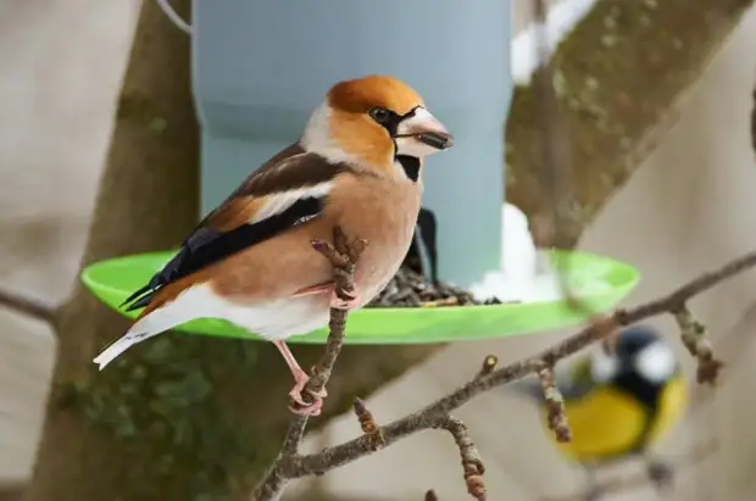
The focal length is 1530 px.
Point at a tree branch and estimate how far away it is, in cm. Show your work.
Position in the image: (504, 376)
Edge pixels: (284, 478), (752, 259)
Size in the image = √((752 - 284)² + (478 - 259)²) = 517 px
Actual size ≈ 21.0 cm
Depth = focal length × actual size / size in the image = 1530 × 21.0 / 517 = 62.1 cm
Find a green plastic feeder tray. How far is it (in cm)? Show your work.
Position in the image: (404, 319)
Edge pixels: (82, 280), (613, 305)
Size in the image = √((613 - 82)² + (305 - 280)²) = 532 px
Actual size ≈ 23.0 cm
Depth = focal length × actual size / size in the image = 1530 × 23.0 / 532 = 66.1 cm
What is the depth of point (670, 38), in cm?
88.7
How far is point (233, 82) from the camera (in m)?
0.70
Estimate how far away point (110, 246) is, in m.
0.84
